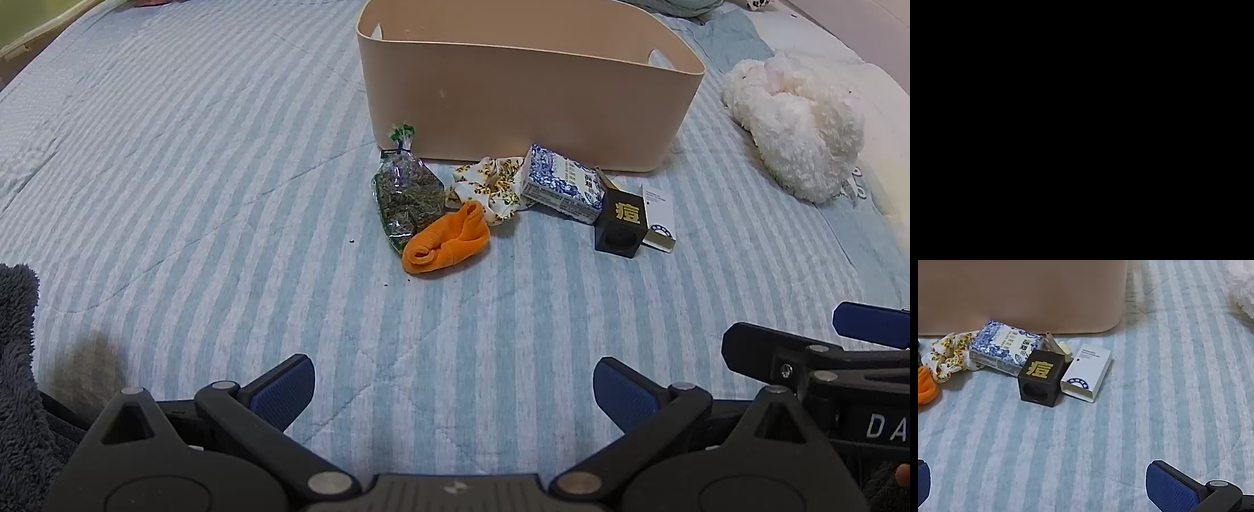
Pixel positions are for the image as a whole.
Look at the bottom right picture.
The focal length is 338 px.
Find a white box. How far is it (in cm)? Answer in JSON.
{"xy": [1087, 373], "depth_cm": 31.3}
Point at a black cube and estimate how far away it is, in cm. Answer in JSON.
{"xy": [1041, 380], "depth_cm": 29.4}
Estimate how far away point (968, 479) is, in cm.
27.2
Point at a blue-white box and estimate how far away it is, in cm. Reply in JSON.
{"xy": [1005, 348], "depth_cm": 33.1}
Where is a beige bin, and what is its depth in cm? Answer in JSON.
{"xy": [1009, 284], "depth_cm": 32.2}
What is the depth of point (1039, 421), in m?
0.30
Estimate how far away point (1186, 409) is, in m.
0.29
